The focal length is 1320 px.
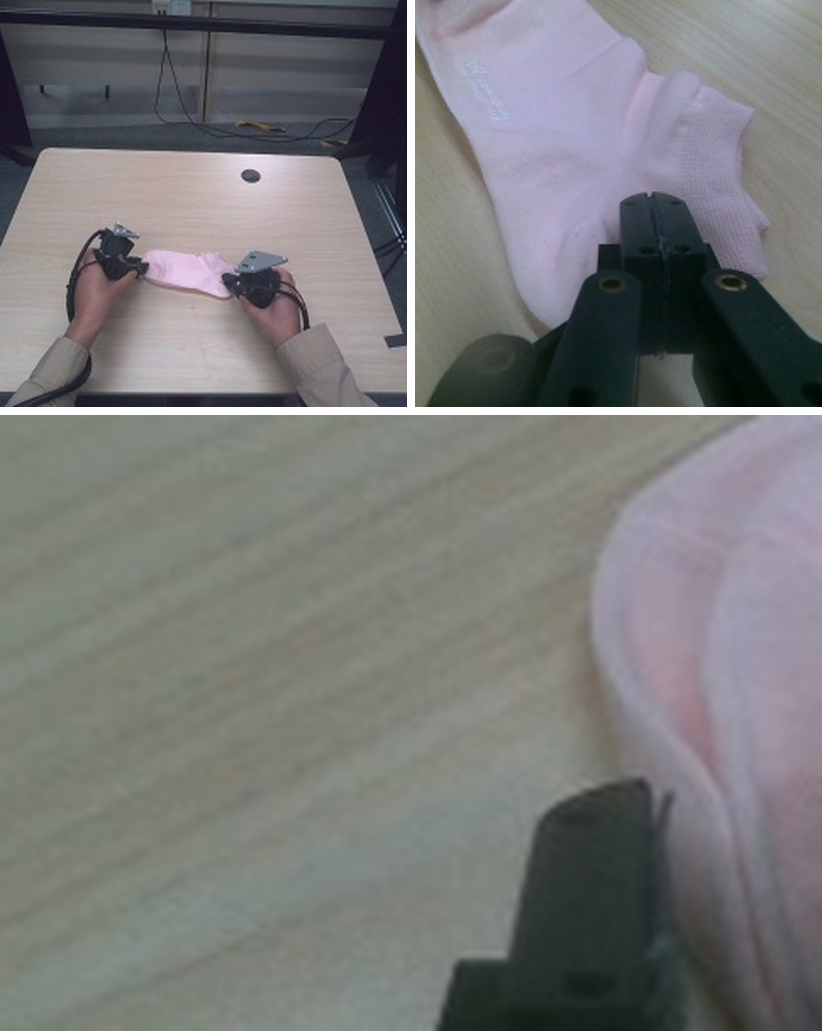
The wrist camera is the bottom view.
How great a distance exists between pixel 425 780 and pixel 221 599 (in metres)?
0.027

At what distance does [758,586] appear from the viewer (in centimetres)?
10.8

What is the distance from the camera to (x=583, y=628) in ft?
0.400

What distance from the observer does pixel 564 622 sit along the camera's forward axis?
0.124 metres

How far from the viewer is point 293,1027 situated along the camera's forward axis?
111 mm

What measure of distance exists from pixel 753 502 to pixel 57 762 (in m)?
0.066

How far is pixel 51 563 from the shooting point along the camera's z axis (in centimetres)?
13.2

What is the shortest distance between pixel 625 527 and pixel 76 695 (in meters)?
0.053

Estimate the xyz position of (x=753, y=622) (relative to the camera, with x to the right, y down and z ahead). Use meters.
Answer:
(0.028, -0.008, 0.107)

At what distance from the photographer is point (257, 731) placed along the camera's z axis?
0.123m

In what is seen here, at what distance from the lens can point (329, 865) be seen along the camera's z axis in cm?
11.7

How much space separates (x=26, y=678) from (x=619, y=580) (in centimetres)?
5.4

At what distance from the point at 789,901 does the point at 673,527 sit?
4.0 cm

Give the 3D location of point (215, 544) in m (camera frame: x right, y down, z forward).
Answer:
(-0.018, -0.017, 0.132)

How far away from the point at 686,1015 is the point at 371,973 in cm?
3.0

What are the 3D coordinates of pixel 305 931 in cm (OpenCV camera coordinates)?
(-0.9, 1.8, 11.4)

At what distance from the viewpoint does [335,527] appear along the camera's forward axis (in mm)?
132

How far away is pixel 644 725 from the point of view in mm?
103
